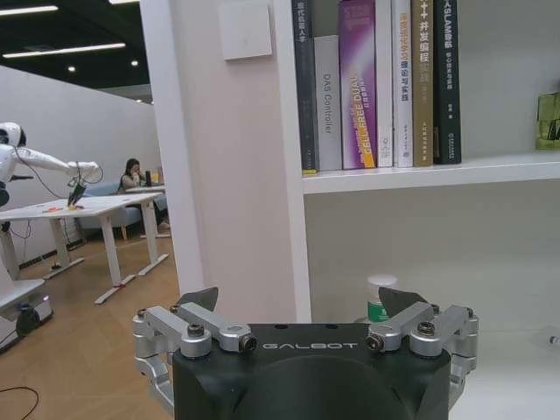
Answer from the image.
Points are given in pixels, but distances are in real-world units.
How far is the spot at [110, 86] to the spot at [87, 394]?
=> 4.9 m.
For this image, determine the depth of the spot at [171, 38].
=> 0.6 m.
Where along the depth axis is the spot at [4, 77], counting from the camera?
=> 3.6 m.
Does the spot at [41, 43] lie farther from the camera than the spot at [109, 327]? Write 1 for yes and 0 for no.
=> 1
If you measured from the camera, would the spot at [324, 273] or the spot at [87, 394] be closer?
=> The spot at [324, 273].
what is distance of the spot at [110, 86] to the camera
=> 5.3 m.
